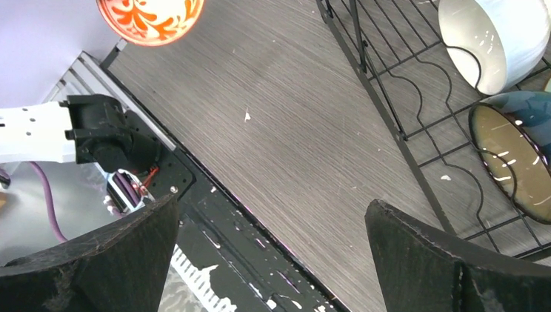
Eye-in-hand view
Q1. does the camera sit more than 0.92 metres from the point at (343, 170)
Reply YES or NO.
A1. NO.

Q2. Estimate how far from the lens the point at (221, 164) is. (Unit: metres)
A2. I'd say 0.481 metres.

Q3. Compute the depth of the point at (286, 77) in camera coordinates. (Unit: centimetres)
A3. Around 48.0 centimetres.

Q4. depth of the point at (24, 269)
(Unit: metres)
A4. Close to 0.065 metres.

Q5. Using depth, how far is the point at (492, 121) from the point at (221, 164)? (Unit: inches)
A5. Approximately 13.4 inches.

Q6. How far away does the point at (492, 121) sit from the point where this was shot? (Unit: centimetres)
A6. The point at (492, 121) sits about 30.7 centimetres away.

